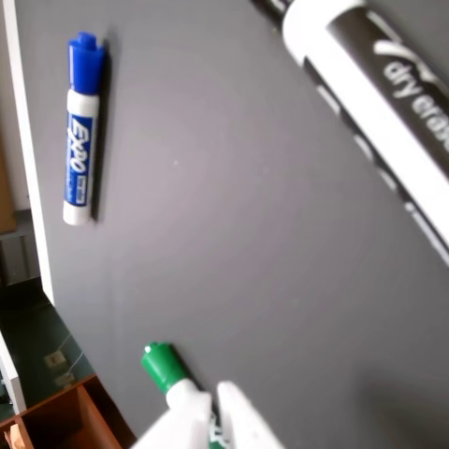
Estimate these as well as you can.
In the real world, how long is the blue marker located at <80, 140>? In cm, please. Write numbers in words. twelve centimetres
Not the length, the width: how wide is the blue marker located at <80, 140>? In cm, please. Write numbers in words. two centimetres
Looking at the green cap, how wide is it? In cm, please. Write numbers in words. two centimetres
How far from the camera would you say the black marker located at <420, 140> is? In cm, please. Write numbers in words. six centimetres
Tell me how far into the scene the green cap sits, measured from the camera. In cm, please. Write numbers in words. eighteen centimetres
